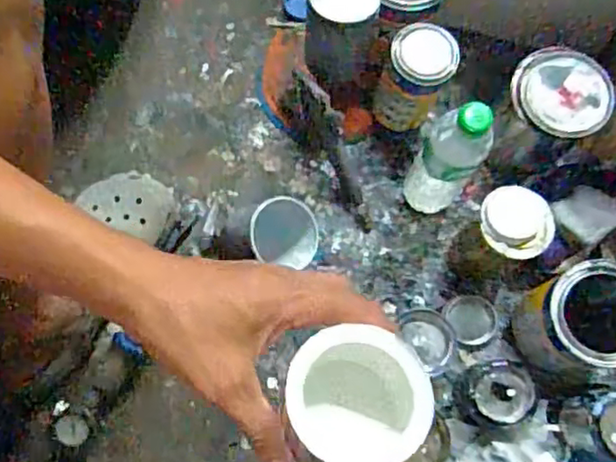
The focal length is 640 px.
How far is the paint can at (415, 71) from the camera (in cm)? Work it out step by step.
Endpoints: (435, 24), (398, 133)
Physical size ≈ 13.6 cm
Size in pixels = √((435 - 398)² + (133 - 24)²) = 115 px
Distance = focal length × physical size / size in pixels = 640 × 13.6 / 115 = 75.7 cm
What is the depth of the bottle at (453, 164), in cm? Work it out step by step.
Endpoints: (483, 103), (410, 209)
Physical size ≈ 13.8 cm
Size in pixels = √((483 - 410)² + (209 - 103)²) = 129 px
Distance = focal length × physical size / size in pixels = 640 × 13.8 / 129 = 68.5 cm
